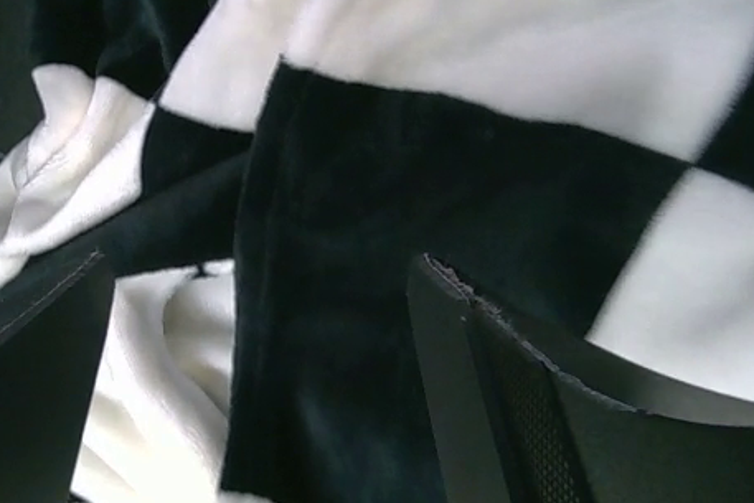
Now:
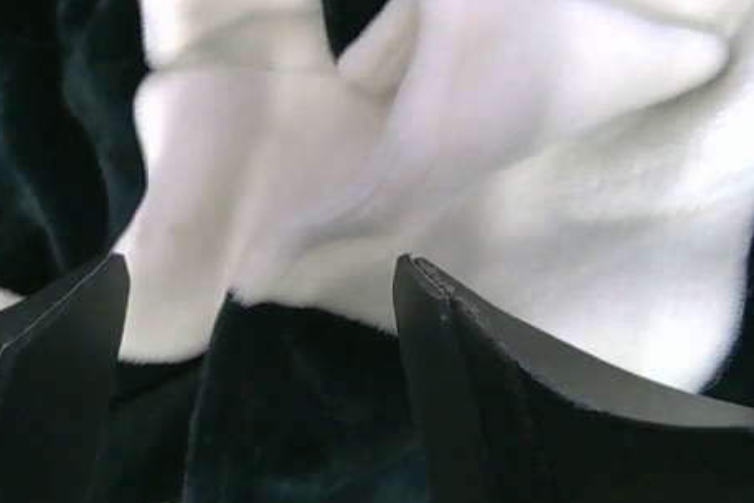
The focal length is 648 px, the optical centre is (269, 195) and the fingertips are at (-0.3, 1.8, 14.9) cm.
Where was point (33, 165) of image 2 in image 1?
out of view
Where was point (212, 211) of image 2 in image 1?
out of view
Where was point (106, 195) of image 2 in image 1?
out of view
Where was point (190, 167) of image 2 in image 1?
out of view
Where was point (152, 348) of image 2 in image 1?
[224, 115]
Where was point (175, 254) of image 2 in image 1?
[249, 26]
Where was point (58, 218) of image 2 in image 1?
[168, 24]
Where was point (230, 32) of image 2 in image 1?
out of view
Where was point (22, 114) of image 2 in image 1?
out of view
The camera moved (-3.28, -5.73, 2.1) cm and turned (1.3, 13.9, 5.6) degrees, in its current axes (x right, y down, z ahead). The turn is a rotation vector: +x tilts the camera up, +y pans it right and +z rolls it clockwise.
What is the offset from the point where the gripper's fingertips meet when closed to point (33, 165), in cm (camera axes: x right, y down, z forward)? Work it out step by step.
In image 1: out of view, so can't triangulate
Depth ≈ 19.6 cm
Right of the camera = (x - centre x) * depth / focal length = (33 - 269) * 19.6 / 648 = -7.1 cm
Down from the camera = (y - centre y) * depth / focal length = (165 - 195) * 19.6 / 648 = -0.9 cm
From the fingertips = (right, down, depth) - fingertips = (-7.1, -0.9, 19.6) - (-0.3, 1.8, 14.9) = (-6.8, -2.7, 4.7) cm
Between the fingers? no
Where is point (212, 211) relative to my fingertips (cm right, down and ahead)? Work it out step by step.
In image 1: out of view, so can't triangulate
Depth ≈ 16.4 cm
Right of the camera = (x - centre x) * depth / focal length = (212 - 269) * 16.4 / 648 = -1.4 cm
Down from the camera = (y - centre y) * depth / focal length = (211 - 195) * 16.4 / 648 = 0.4 cm
From the fingertips = (right, down, depth) - fingertips = (-1.4, 0.4, 16.4) - (-0.3, 1.8, 14.9) = (-1.1, -1.4, 1.5) cm
Between the fingers? no
